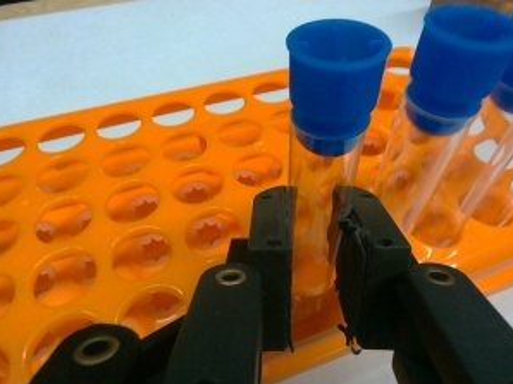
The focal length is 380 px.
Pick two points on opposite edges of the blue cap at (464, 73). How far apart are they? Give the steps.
True size: about 1.4 cm
Opposite edges: (419, 46), (491, 90)
Size in pixels = sqrt((491 - 419)^2 + (90 - 46)^2) = 84 px
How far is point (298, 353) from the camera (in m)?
0.095
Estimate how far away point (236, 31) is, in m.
0.312
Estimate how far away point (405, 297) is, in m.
0.073
